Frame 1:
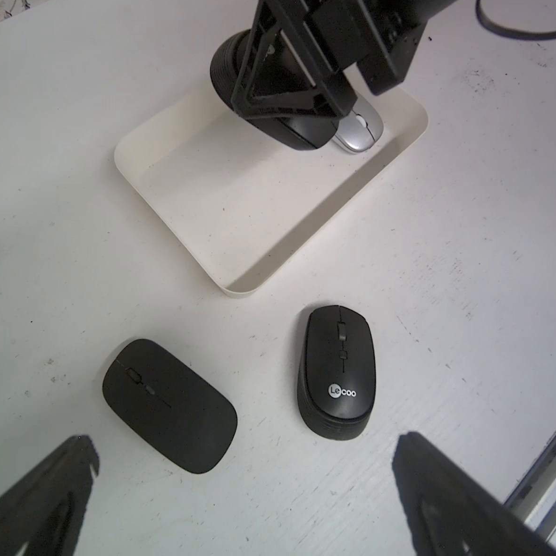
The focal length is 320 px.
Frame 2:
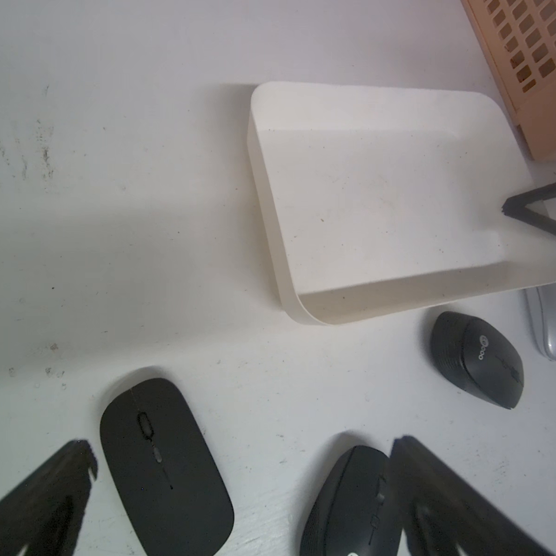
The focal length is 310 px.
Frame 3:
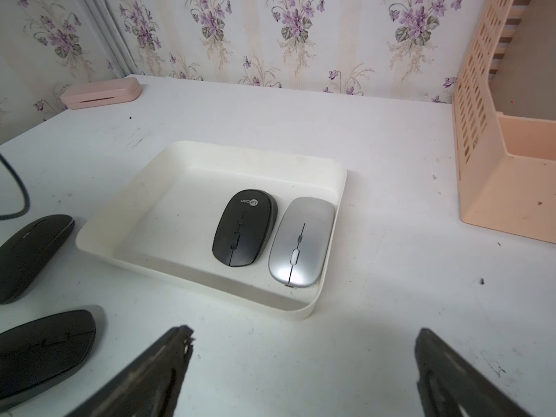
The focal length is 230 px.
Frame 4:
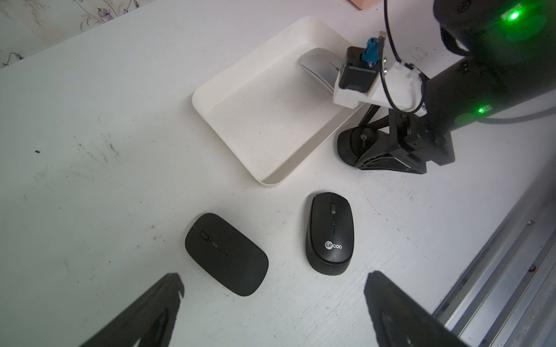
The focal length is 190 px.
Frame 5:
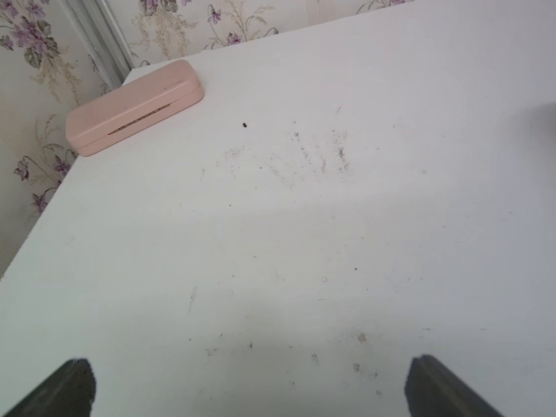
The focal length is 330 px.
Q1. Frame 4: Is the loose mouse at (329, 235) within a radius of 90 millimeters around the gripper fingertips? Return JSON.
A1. {"result": false}

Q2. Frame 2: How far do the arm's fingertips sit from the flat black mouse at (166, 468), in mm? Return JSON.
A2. {"result_mm": 128}

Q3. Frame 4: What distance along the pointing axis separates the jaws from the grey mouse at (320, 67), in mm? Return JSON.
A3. {"result_mm": 339}

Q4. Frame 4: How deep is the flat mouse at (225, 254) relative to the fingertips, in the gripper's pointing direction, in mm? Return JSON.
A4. {"result_mm": 109}

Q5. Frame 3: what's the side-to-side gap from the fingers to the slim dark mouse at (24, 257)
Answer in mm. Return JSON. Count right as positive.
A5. {"right_mm": -309}

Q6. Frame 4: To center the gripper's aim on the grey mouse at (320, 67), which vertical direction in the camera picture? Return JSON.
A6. {"result": "up"}

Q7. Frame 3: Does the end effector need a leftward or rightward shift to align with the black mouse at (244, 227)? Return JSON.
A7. {"result": "left"}

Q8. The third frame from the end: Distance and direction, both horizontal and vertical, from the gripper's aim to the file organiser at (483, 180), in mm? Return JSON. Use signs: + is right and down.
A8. {"right_mm": 186, "down_mm": -6}

